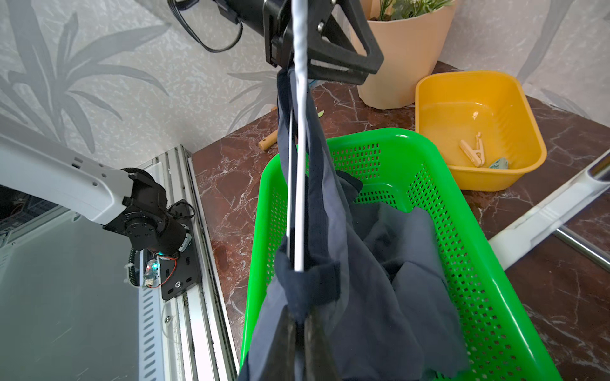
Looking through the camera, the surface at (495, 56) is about 0.48m away.
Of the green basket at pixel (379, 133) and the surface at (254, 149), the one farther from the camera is the surface at (254, 149).
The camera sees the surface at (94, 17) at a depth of 0.41m.
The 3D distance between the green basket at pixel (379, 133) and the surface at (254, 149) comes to 0.32m.
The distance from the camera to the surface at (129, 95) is 0.51m.
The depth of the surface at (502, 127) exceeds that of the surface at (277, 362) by 0.33m.
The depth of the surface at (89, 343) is 0.36m.
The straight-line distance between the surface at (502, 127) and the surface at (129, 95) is 0.79m.
